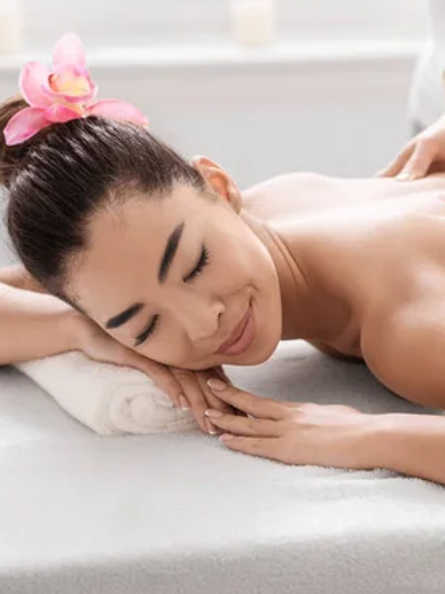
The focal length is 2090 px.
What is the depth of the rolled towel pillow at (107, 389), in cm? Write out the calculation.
Edge pixels: (17, 367), (195, 422)
True size ≈ 16.1 cm
Size in the image = √((195 - 17)² + (422 - 367)²) = 186 px
Distance from the camera = focal length × true size / size in the image = 2090 × 16.1 / 186 = 180.9 cm
